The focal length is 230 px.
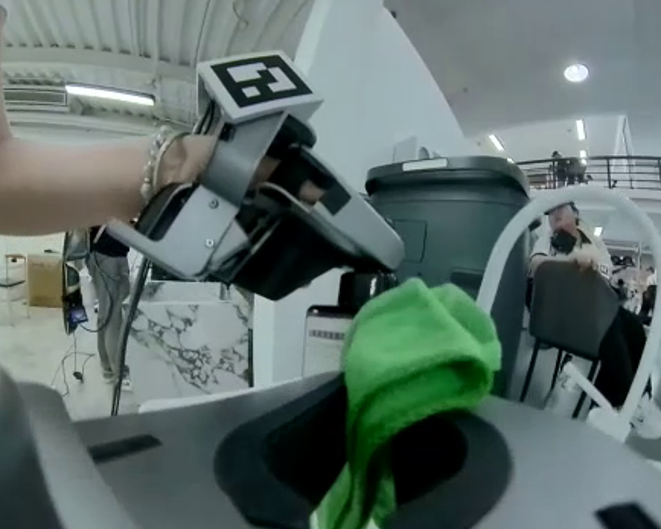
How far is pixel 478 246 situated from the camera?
50.6 centimetres

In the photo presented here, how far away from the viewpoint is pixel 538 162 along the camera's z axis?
3.653 metres

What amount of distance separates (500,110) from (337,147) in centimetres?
577.2

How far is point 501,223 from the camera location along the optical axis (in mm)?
474

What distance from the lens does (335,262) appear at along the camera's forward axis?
175mm

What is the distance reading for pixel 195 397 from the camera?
777 mm

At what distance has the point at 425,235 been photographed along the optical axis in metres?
0.601

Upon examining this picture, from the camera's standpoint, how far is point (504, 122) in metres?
3.961

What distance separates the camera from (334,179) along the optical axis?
0.136 m

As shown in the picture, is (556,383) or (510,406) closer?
(510,406)

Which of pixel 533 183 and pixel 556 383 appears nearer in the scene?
pixel 556 383

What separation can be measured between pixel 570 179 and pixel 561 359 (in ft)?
16.586

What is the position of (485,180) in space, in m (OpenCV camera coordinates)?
(0.391, -0.220, 0.485)

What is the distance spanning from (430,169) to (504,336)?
19.02 inches

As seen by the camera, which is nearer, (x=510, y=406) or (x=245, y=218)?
(x=510, y=406)

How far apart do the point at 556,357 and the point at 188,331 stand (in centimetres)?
192.3

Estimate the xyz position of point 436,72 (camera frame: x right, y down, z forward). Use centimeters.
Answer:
(198.2, -395.2, 351.4)
